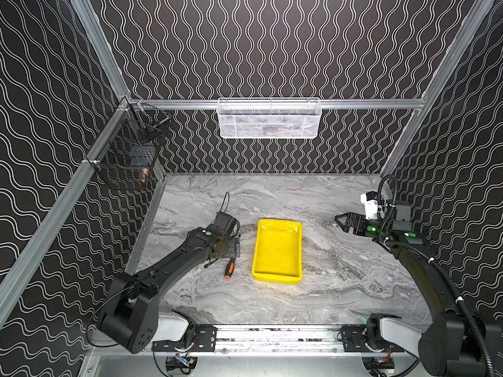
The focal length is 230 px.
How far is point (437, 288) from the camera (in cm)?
46.4
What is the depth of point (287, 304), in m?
0.83
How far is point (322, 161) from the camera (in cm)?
120.2
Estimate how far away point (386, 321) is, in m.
0.64
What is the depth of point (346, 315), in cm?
81.3
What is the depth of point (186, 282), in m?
0.88
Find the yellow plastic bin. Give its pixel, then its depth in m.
(277, 257), 0.932 m
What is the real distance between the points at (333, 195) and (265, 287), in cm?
55.7
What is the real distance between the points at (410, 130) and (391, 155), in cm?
16.2
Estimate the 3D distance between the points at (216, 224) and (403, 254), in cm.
49.5
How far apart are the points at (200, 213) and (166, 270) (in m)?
0.61
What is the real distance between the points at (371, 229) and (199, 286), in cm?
62.7
